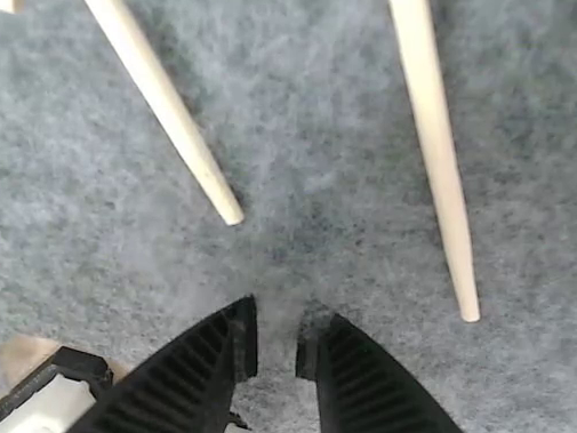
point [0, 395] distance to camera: 183 mm
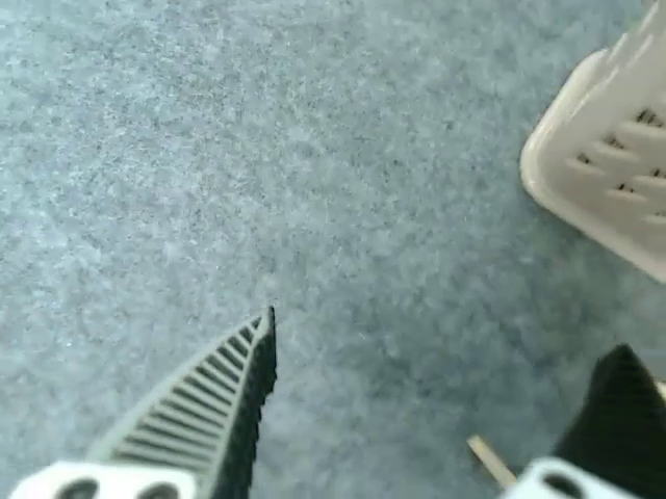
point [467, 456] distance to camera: 160 mm
